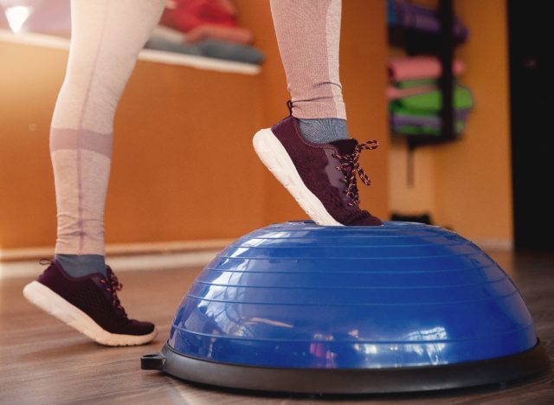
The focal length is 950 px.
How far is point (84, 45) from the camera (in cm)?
167.7
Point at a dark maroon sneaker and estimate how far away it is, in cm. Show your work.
Location: (87, 306)
Edge pixels: (35, 280), (151, 339)
Size in pixels = sqrt((151 - 35)^2 + (339 - 280)^2) = 130 px
Actual size: about 23.5 cm
Depth = focal length * actual size / size in pixels = 950 * 23.5 / 130 = 171.7 cm
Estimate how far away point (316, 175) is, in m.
1.57
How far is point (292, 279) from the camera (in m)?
1.45
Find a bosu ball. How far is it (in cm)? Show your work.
Location: (350, 314)
Edge pixels: (177, 314), (530, 314)
Size in pixels = 530 - 177 = 353 px
Actual size: about 53.8 cm
Depth = focal length * actual size / size in pixels = 950 * 53.8 / 353 = 144.8 cm
